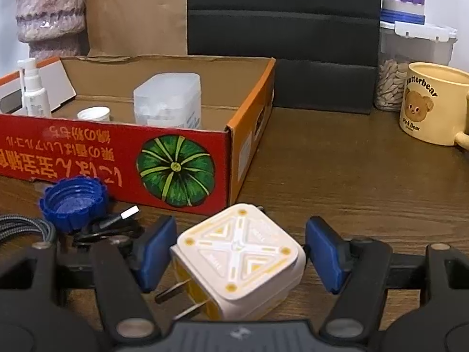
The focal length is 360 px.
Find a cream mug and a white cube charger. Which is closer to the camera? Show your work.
Cream mug: pixel (440, 105), depth ≈ 35.5 cm
White cube charger: pixel (246, 273), depth ≈ 11.6 cm
Comparison: 11.6 < 35.5
Answer: white cube charger
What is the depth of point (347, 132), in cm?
40.6
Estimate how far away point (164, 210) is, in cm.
26.7
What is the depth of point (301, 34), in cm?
44.1
